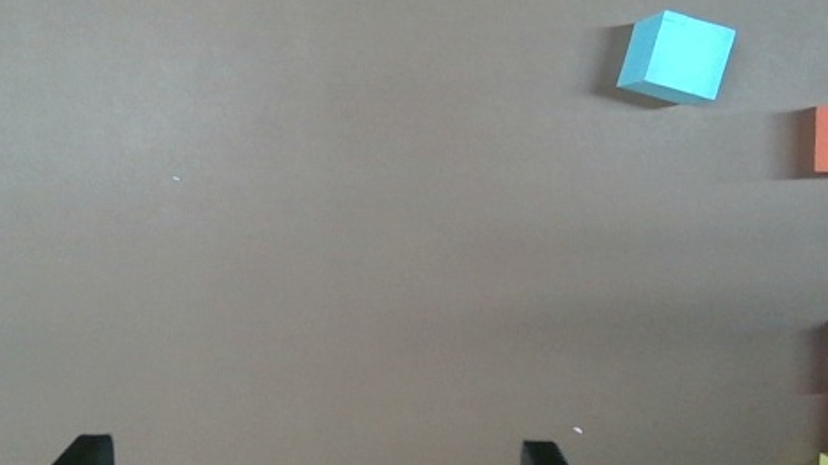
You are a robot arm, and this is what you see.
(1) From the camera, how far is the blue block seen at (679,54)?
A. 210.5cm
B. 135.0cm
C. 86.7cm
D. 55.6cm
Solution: D
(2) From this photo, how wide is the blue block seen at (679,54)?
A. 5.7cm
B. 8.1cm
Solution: B
